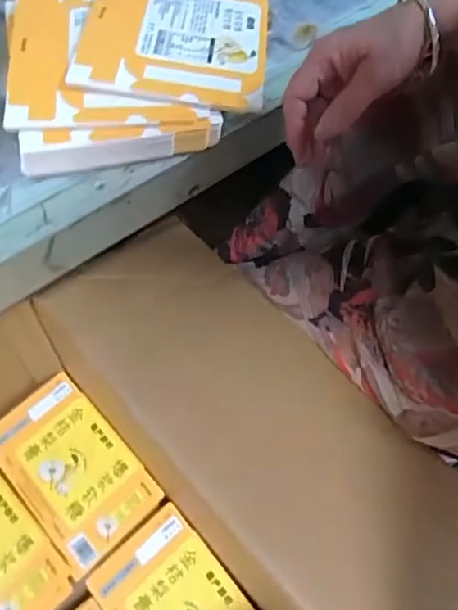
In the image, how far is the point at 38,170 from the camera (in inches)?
13.54

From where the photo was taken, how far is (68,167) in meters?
0.348

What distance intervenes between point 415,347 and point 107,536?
33.8cm

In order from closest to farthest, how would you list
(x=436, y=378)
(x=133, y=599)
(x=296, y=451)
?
(x=436, y=378) < (x=296, y=451) < (x=133, y=599)

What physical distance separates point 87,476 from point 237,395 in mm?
198

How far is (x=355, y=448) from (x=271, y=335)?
114 mm

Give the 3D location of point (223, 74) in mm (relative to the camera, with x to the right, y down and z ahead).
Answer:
(-4, -169, 371)

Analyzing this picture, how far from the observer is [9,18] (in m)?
0.385

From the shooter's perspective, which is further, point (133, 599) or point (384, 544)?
point (133, 599)

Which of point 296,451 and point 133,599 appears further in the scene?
point 133,599

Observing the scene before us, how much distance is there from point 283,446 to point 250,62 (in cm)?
29.9

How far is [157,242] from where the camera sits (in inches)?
19.96

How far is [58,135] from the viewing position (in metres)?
0.337

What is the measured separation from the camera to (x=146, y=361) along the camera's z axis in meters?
0.455

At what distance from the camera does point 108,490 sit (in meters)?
0.545

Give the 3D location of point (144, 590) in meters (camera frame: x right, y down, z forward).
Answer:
(-0.079, 0.258, 0.519)

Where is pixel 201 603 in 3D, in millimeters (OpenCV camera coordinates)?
(-26, 267, 519)

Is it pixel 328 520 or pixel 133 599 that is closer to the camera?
pixel 328 520

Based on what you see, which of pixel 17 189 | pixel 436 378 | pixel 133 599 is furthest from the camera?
pixel 133 599

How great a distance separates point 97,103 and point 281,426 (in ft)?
0.941

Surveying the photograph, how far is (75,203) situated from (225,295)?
0.623 feet

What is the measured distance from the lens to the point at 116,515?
21.14 inches

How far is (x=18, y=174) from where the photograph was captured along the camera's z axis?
1.149ft
